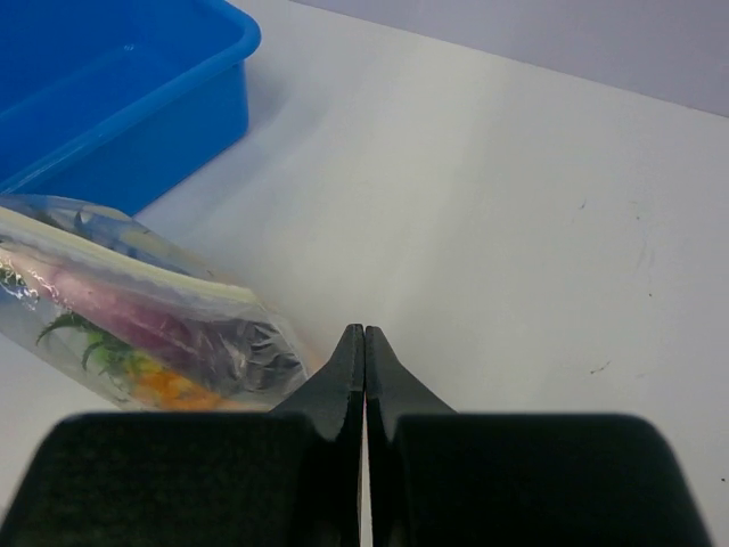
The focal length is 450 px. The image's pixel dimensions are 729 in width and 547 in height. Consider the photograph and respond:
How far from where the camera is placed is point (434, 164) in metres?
0.519

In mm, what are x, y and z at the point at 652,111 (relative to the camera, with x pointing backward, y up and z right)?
(-571, 217, 367)

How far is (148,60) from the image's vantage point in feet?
1.942

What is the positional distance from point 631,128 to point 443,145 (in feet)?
0.797

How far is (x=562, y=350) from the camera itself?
41.3cm

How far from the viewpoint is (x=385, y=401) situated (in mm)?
85

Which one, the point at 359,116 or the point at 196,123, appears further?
the point at 359,116

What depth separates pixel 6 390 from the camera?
0.384 meters

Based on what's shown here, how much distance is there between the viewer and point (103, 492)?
0.030 meters

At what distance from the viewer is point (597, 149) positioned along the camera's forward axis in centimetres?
53.6

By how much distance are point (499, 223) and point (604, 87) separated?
28.8 centimetres

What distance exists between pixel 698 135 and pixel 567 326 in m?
0.341

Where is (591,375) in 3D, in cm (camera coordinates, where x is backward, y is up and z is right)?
(-40.2, -8.8, 20.2)

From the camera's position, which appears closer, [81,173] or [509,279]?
[81,173]

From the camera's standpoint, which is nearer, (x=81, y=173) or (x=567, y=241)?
(x=81, y=173)

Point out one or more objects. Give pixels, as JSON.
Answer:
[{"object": "bag", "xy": [138, 320]}]

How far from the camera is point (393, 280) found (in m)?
0.444

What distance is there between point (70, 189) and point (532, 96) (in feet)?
1.762
